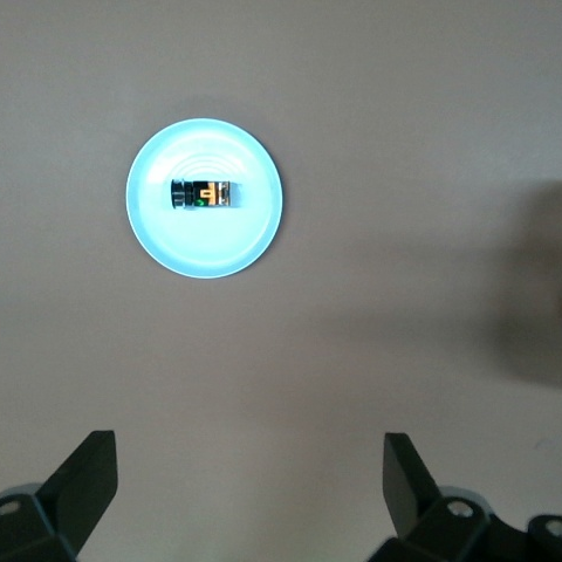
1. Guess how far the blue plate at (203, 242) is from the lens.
About 55.7 centimetres.
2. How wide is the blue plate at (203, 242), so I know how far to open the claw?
It's about 18.3 centimetres across.
